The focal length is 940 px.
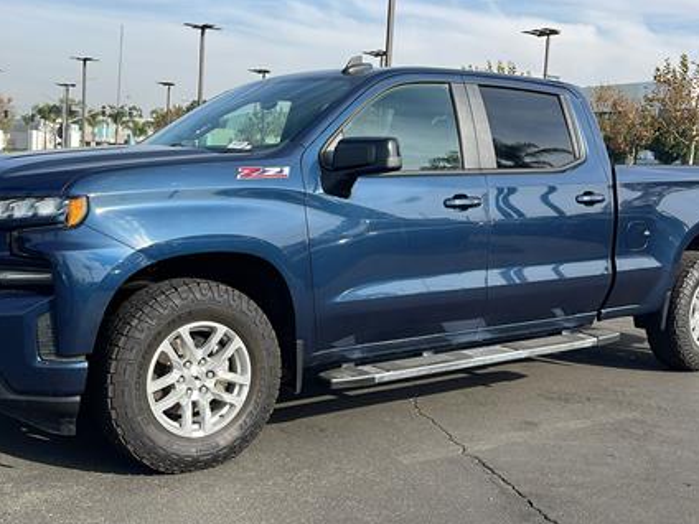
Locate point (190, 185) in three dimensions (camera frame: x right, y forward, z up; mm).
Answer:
(-729, 4270, 351)

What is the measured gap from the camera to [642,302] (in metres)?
6.44

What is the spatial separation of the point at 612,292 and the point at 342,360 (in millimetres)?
2153

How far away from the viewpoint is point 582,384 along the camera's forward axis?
6536 millimetres

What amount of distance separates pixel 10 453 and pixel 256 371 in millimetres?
1302

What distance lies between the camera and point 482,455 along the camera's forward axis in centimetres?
484

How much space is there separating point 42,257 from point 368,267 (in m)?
1.66

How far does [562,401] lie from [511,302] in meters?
0.95

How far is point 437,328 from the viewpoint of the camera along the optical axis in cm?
523

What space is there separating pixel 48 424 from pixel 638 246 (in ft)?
13.0

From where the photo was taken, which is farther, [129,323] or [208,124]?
[208,124]

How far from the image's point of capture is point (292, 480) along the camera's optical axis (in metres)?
4.38

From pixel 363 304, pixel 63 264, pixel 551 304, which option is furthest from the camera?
pixel 551 304

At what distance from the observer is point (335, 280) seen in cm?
471

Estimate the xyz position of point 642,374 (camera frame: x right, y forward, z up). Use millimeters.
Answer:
(2127, 6900, -822)

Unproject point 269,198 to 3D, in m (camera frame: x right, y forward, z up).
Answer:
(-0.38, 4.49, 0.30)

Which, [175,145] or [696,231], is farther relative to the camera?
[696,231]

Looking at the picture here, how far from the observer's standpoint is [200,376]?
4364 mm

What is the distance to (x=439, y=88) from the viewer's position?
5.36 metres

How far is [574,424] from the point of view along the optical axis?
5.50m

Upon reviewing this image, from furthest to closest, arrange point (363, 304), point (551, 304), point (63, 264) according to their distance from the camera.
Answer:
point (551, 304) > point (363, 304) > point (63, 264)

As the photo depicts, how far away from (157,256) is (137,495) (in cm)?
106
